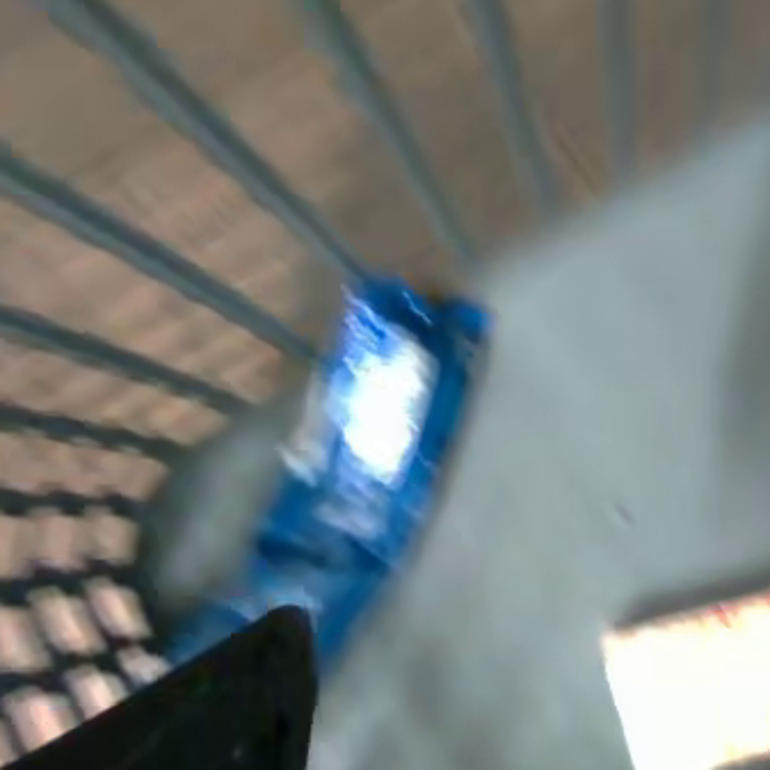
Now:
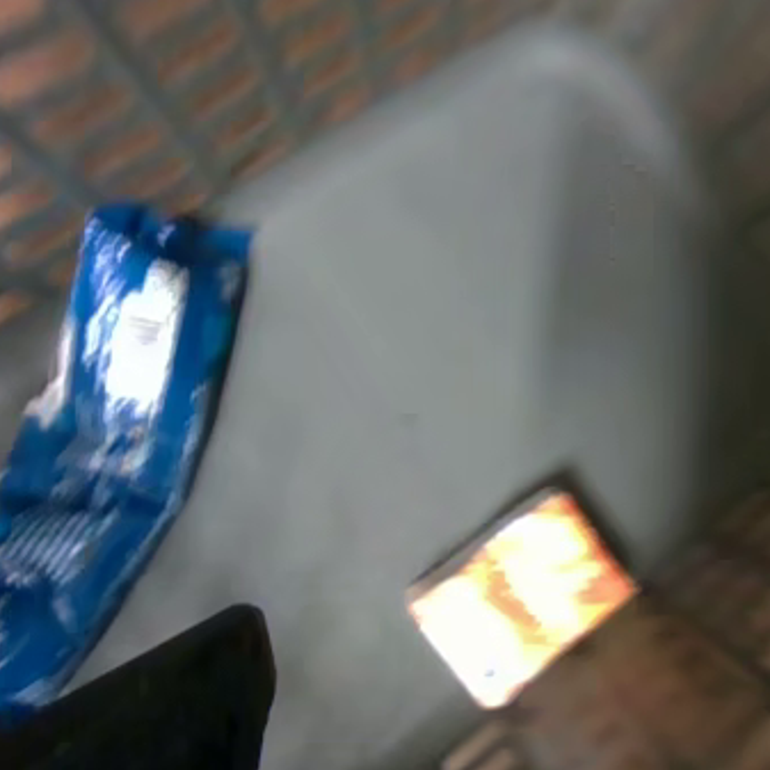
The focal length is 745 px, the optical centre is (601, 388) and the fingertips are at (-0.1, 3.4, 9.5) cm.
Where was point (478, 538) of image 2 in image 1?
[694, 608]
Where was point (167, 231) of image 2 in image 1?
[422, 309]
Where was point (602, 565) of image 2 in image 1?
out of view
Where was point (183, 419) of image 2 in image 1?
[417, 483]
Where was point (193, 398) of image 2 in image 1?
[427, 466]
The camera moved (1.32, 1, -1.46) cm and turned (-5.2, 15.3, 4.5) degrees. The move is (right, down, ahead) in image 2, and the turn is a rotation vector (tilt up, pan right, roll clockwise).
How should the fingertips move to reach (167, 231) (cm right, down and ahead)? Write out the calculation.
Match in image 1: (422, 309)
Lens distortion: small
With the camera's turn undone = (422, 309) rotated by (5.2, -15.3, -4.5) degrees = (177, 251)
Shift in y = 251 - 231 = 20 px
Pixels from centre = 251 - 388 = -137 px
Depth = (focal length × move down - pixels from centre × move ahead) / shift = (745 × 1 - (-137) × (-1.46)) / 20 = (745 - 200.02) / 20 = 544.98 / 20 = 27.2 cm
Right of the camera ≈ -16.0 cm
Down from the camera ≈ -5.8 cm
From the fingertips = (right, down, depth) - fingertips = (-16.0, -5.8, 27.2) - (-0.1, 3.4, 9.5) = (-15.9, -9.2, 17.7) cm
Between the fingers? no
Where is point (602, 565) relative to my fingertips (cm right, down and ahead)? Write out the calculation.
Match in image 1: out of view, so can't triangulate
Depth ≈ 32.2 cm
Right of the camera = (x - centre x) × depth / focal length = (602 - 601) × 32.2 / 745 = 0.0 cm
Down from the camera = (y - centre y) × depth / focal length = (565 - 388) × 32.2 / 745 = 7.7 cm
From the fingertips = (right, down, depth) - fingertips = (0.0, 7.7, 32.2) - (-0.1, 3.4, 9.5) = (0.1, 4.3, 22.7) cm
Between the fingers? no
